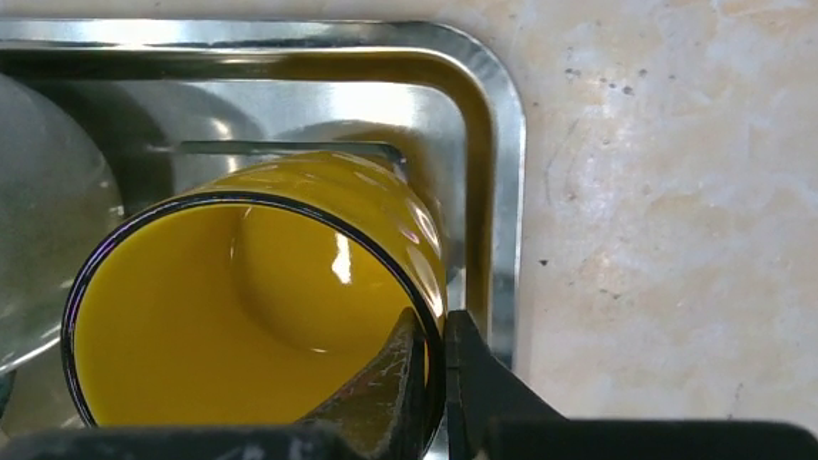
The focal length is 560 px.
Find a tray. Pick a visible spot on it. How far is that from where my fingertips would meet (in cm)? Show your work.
Where the fingertips would meet: pixel (441, 322), depth ≈ 14.9 cm
Tray: pixel (181, 100), depth ≈ 19.4 cm
Ahead = object depth - fingertip depth = 19.4 - 14.9 = 4.5 cm
Right of the fingertips ≈ -9.2 cm
Down from the fingertips ≈ -7.1 cm
Distance = √(ahead² + right² + down²) = √(4.5² + (-9.2)² + (-7.1)²) = 12.5 cm
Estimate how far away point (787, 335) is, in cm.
21.5
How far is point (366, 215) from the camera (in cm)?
13.6
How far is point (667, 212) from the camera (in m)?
0.20
